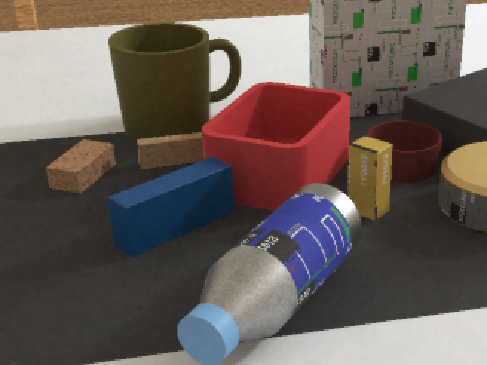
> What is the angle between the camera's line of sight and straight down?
63 degrees
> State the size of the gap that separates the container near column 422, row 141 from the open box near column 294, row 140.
1.6 centimeters
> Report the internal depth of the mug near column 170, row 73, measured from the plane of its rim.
7.1 centimeters
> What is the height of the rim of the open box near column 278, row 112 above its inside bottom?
4.4 centimeters
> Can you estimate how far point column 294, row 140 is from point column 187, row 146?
8.8 centimeters
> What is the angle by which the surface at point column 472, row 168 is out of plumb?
90 degrees
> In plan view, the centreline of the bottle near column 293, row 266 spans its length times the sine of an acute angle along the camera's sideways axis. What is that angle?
33 degrees
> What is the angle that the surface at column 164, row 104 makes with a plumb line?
4 degrees
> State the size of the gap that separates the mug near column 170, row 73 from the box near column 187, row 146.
3.1 centimeters
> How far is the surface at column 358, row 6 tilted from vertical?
0 degrees
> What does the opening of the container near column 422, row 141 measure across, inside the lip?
5.4 centimeters
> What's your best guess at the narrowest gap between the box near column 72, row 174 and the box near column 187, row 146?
1.8 centimeters
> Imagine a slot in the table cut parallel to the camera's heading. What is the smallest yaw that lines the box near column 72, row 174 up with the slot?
24 degrees
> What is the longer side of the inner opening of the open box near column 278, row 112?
9.8 centimeters
